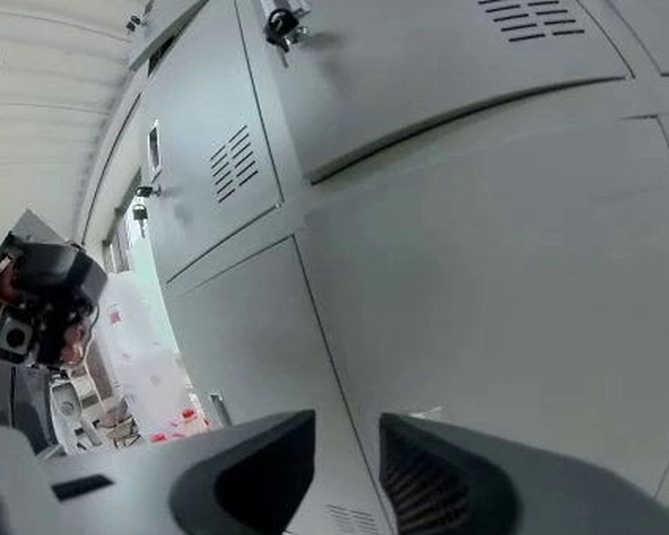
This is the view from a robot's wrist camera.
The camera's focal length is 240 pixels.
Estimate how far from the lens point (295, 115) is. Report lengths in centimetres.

18.0 cm

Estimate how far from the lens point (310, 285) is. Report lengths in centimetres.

19.4 cm

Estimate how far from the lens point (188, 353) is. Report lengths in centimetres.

31.6 cm

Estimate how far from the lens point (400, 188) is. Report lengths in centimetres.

13.9 cm

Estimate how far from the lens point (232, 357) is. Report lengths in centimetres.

25.9 cm

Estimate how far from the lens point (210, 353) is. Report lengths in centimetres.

28.2 cm

